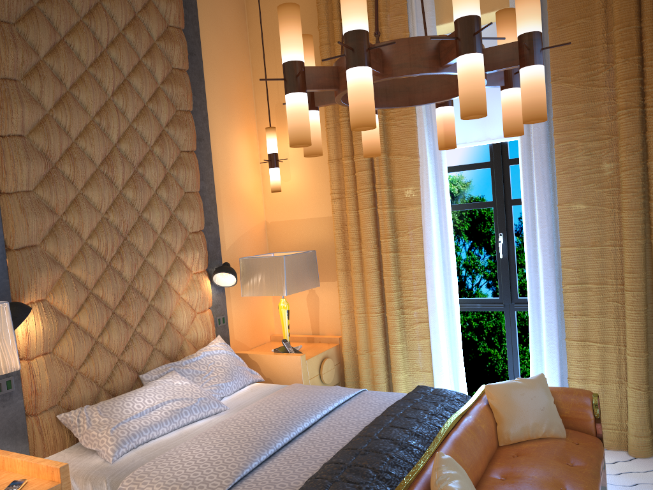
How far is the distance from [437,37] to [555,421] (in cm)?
214

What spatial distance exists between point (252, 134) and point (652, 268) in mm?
3219

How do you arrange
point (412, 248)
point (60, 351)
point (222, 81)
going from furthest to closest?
point (222, 81)
point (412, 248)
point (60, 351)

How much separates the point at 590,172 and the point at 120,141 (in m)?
2.98

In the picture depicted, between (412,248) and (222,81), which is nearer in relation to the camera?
(412,248)

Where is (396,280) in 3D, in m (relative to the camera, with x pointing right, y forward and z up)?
(0.54, 4.30, -0.18)

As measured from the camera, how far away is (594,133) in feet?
11.7

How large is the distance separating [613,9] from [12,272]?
3741 mm

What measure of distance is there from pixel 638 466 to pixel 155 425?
2872 mm

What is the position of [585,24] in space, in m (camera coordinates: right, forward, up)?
(1.62, 3.53, 1.45)

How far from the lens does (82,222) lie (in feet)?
10.7

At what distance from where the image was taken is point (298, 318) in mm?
4953

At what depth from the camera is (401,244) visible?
426 cm

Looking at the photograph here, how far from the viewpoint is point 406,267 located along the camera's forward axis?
426 cm

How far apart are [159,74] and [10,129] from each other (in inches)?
47.6

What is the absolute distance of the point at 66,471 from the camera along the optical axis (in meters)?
2.45

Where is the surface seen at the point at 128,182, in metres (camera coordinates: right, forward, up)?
(-1.27, 3.61, 0.48)

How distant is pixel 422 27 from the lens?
4083mm

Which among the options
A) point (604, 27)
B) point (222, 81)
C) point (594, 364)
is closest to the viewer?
point (604, 27)

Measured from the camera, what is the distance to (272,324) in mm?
5054

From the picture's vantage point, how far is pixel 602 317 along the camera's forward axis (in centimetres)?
365

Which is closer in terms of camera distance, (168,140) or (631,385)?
(631,385)

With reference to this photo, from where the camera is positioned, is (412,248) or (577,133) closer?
(577,133)
